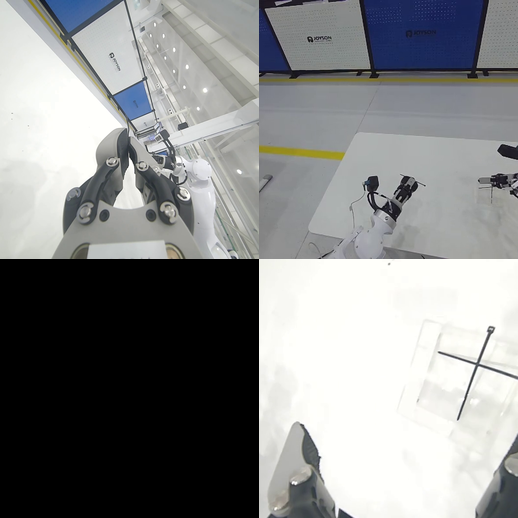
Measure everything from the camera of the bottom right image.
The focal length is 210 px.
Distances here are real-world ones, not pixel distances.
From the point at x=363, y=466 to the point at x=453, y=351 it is 7.9 in.
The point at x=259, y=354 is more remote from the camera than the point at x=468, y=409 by 7.5 in.
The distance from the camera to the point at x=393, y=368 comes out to 9.6 in.
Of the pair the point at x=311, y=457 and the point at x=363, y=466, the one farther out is the point at x=363, y=466.
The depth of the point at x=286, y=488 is 3.1 in.
